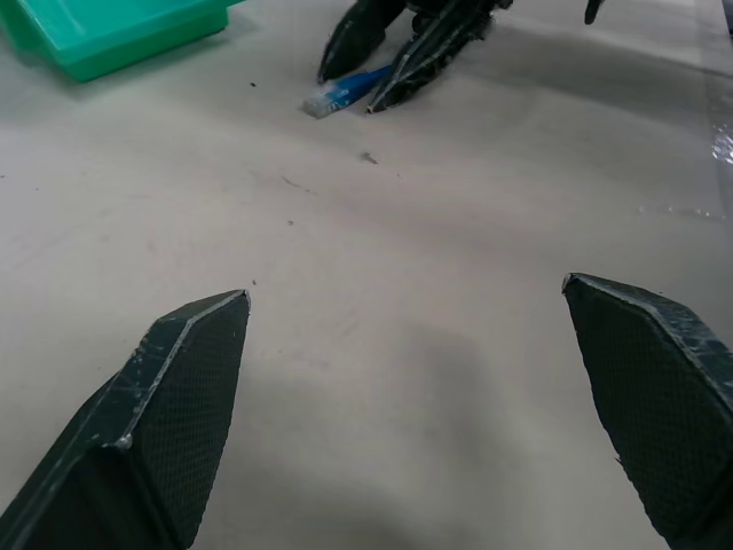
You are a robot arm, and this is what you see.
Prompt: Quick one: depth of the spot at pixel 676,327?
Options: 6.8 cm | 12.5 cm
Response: 6.8 cm

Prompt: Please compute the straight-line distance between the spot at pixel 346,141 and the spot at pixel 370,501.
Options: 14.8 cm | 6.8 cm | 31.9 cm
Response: 14.8 cm

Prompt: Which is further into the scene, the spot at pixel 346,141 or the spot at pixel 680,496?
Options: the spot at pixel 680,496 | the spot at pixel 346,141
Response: the spot at pixel 346,141

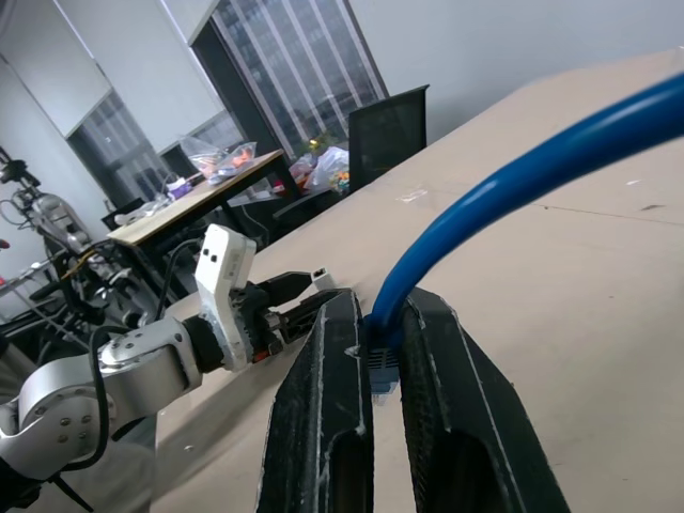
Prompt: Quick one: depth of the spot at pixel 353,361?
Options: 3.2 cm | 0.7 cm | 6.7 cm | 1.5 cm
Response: 6.7 cm

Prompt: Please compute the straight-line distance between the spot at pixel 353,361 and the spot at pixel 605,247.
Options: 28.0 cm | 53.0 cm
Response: 28.0 cm

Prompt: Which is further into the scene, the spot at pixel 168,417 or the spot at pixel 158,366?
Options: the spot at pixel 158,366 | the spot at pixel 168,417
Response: the spot at pixel 168,417

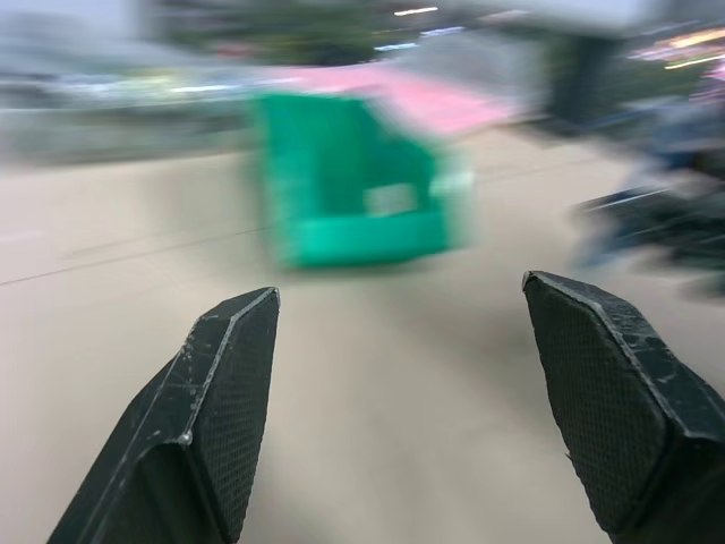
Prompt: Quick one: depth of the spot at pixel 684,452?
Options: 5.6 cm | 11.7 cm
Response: 5.6 cm

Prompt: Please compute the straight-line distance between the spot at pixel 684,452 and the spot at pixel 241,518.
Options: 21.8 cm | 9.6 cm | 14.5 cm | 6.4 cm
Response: 6.4 cm

